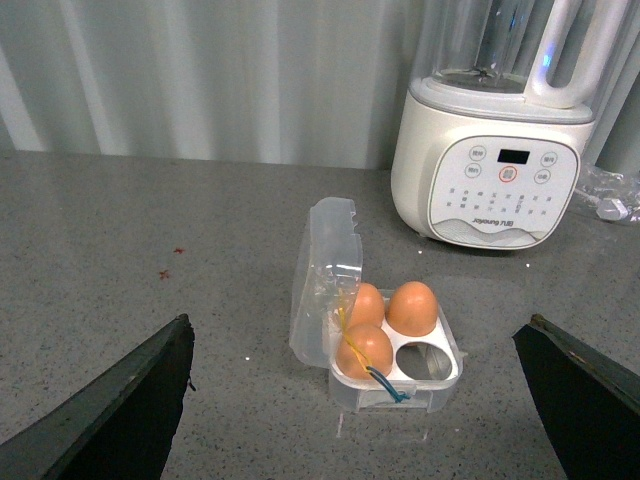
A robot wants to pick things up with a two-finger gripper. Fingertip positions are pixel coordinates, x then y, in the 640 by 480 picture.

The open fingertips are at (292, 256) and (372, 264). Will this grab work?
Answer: Yes

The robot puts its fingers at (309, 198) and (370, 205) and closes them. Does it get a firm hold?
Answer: No

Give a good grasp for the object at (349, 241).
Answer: [[278, 250], [390, 269]]

